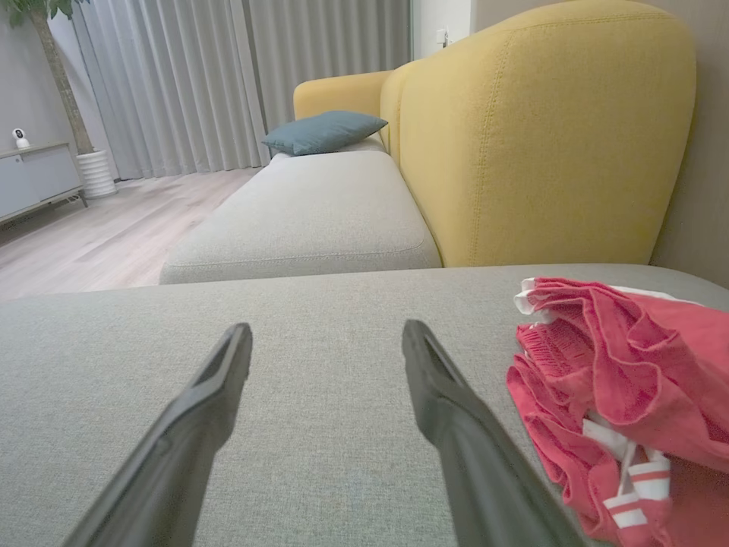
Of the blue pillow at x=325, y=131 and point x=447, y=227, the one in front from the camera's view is point x=447, y=227.
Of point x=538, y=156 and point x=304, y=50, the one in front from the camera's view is point x=538, y=156.
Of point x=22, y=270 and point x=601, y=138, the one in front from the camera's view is point x=601, y=138.
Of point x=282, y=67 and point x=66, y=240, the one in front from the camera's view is point x=66, y=240.
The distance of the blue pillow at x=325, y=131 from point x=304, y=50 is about 2.2 m.
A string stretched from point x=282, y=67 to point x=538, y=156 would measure 3.5 m.
